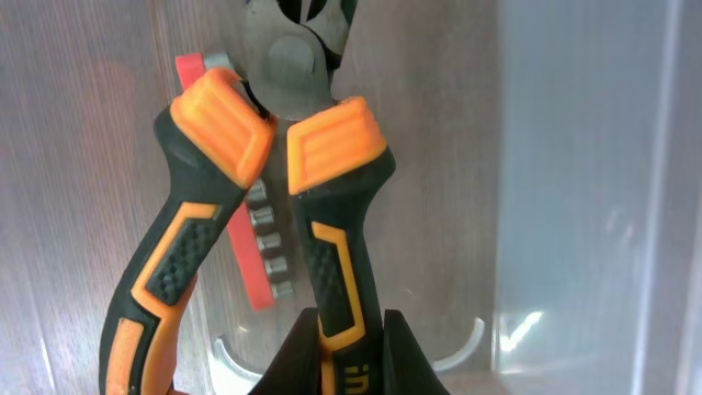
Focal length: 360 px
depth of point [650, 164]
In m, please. Approximately 0.192 meters
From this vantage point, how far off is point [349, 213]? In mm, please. Approximately 70 millimeters
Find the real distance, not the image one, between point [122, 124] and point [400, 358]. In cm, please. Approximately 17.5 centimeters
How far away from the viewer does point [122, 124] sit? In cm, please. Approximately 17.5 centimeters
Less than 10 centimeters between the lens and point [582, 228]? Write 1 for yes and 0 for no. 0
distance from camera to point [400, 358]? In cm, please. Approximately 6.7 centimeters
